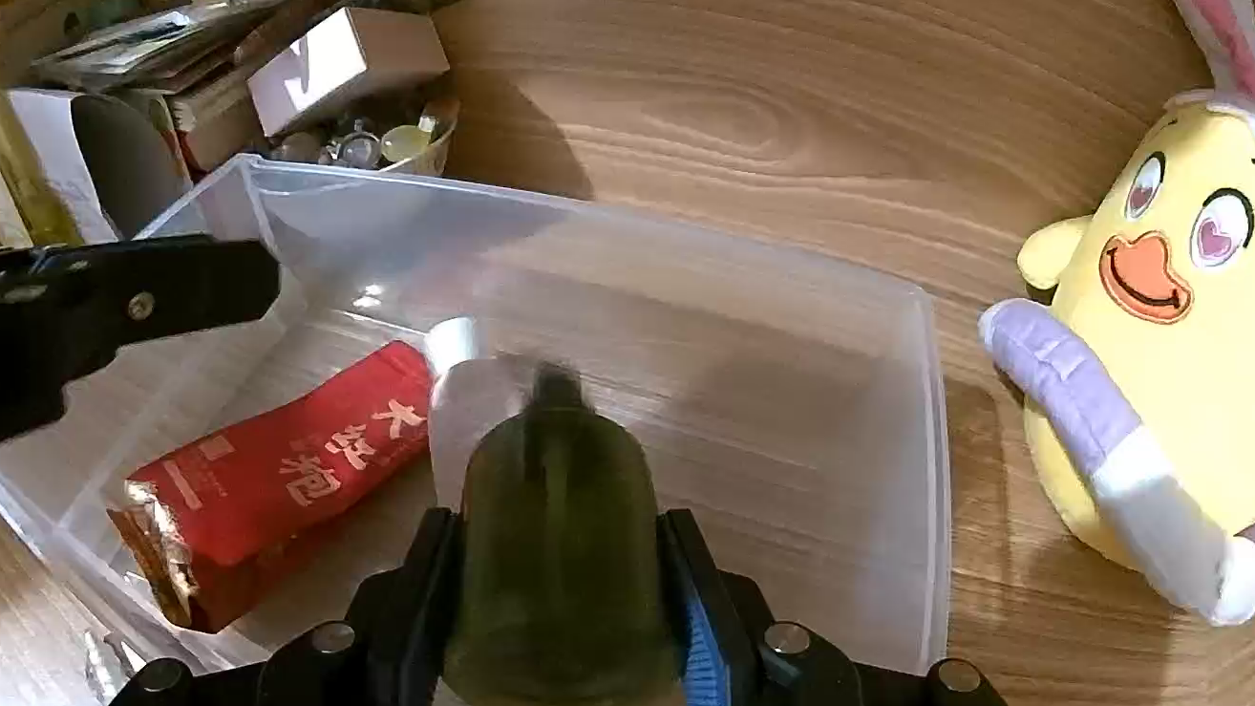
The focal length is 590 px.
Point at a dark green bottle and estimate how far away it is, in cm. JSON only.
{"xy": [556, 561], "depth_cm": 9.4}
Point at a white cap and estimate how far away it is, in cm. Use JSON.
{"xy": [452, 344], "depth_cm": 20.1}
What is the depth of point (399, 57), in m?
0.23
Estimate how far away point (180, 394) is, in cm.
20.0
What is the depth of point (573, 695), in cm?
9.0
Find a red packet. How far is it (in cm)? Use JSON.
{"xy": [288, 475], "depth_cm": 17.7}
